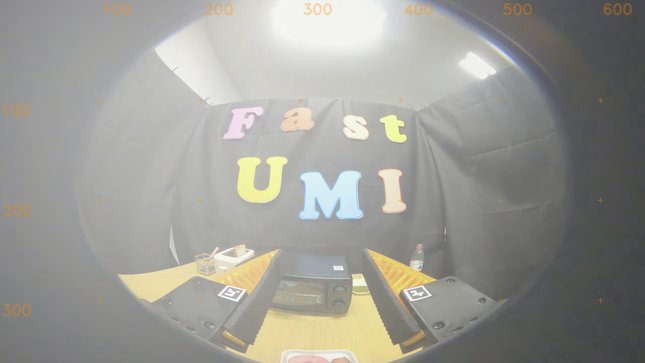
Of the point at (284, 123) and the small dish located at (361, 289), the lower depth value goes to the small dish located at (361, 289).
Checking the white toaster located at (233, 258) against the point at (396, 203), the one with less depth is the white toaster located at (233, 258).
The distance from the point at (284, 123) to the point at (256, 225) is 79.8 centimetres.
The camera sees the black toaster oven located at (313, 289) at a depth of 35.2 centimetres.
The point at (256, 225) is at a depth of 83.1 centimetres.
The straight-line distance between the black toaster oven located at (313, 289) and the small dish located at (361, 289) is 27.0 centimetres.
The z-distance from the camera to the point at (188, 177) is 83.9 centimetres.
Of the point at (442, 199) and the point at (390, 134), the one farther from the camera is the point at (390, 134).
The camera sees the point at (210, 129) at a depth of 99.8 centimetres.
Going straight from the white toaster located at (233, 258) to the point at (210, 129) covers 113.0 centimetres.
